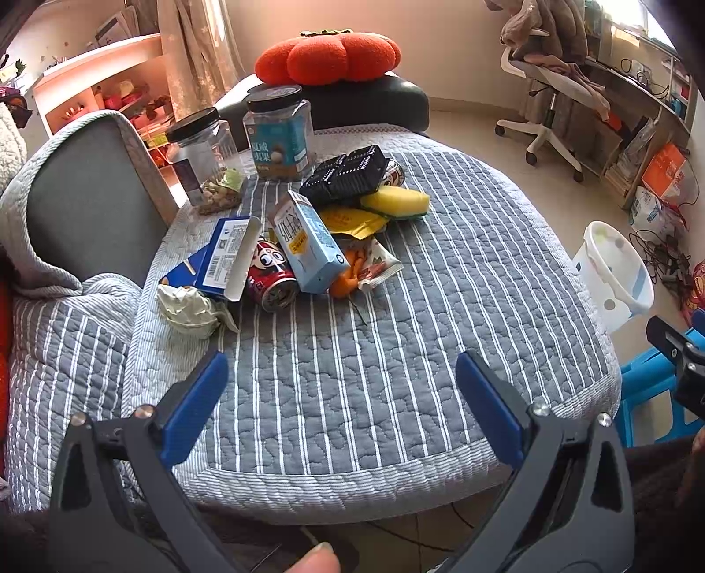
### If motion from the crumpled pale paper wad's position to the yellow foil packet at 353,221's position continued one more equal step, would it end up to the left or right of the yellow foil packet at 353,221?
right

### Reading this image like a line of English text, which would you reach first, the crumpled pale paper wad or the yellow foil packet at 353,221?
the crumpled pale paper wad

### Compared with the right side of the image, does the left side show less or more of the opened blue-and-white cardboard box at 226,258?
more

